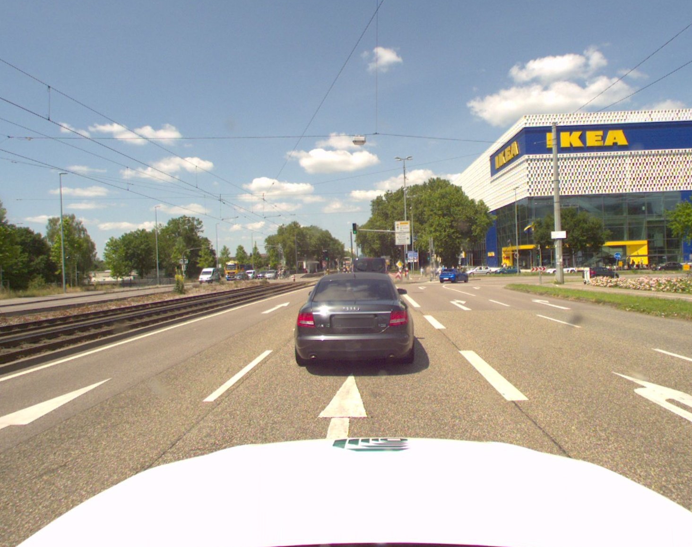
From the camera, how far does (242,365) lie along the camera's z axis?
7.29m

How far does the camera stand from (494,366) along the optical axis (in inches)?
264

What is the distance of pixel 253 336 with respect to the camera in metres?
10.4

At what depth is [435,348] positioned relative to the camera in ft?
27.6

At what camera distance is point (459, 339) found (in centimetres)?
924

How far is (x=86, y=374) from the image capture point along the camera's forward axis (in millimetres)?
7090

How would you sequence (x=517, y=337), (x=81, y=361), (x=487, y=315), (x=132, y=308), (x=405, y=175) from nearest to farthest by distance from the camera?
(x=81, y=361) → (x=517, y=337) → (x=487, y=315) → (x=132, y=308) → (x=405, y=175)

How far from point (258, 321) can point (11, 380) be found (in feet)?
23.2

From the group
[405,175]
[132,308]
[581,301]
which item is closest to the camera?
[581,301]

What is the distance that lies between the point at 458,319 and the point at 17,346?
1108cm

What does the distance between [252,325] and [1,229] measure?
36.8 m

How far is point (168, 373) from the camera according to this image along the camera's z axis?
698cm

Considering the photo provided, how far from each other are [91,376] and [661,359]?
858 centimetres

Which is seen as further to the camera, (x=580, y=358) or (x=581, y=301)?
(x=581, y=301)

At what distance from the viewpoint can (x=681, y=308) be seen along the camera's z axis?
12.8 meters

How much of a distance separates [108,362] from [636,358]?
863cm

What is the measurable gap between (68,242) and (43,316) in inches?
1524

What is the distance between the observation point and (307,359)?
22.5ft

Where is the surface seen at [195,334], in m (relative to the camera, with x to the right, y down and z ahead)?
(-3.50, 1.41, 10.93)

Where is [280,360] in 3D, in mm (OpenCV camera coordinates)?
(-1063, 1410, 7637)

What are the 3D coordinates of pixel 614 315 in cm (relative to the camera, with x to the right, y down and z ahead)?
(795, 121, 1323)

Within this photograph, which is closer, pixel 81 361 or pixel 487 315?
pixel 81 361
